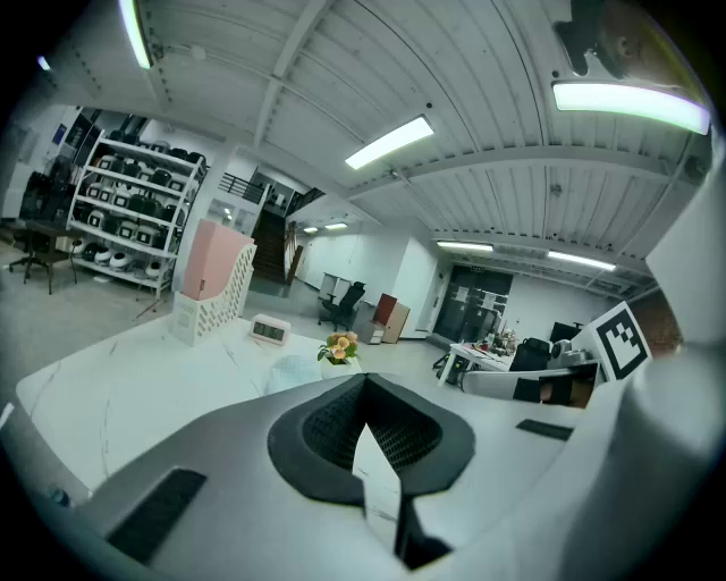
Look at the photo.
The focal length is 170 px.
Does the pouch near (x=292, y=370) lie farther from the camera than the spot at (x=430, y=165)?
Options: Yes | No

No

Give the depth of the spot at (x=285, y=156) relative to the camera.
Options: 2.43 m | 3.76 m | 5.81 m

2.43 m

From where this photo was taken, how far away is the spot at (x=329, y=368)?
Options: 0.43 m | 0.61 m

0.43 m

